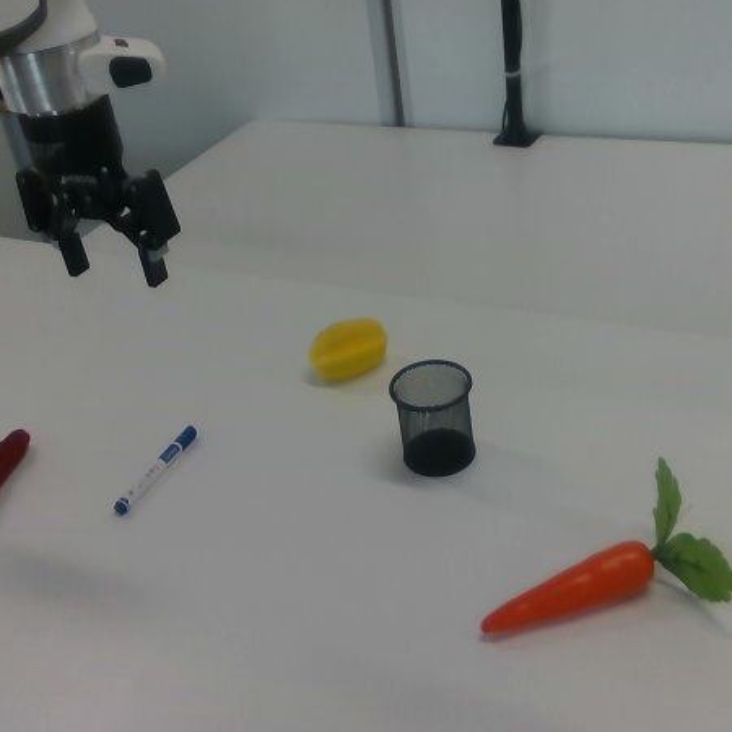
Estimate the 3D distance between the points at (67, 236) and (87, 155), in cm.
11.9
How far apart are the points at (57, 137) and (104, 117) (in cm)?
4.2
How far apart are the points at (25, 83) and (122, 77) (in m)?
0.075
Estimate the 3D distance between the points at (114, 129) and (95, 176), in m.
0.043
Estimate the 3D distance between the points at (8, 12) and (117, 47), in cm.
11.0
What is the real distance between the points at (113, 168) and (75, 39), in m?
0.108
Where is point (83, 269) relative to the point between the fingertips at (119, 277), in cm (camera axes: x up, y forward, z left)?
0.9, 2.0, 3.9
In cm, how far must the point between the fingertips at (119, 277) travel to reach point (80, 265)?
4.5
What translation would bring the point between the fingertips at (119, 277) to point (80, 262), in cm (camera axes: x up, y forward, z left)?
1.5, 1.5, 4.0
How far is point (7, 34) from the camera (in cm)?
69.4
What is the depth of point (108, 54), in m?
0.779
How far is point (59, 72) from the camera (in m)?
0.764
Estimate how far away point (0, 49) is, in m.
0.704
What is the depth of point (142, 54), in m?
0.789
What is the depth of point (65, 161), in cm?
80.4
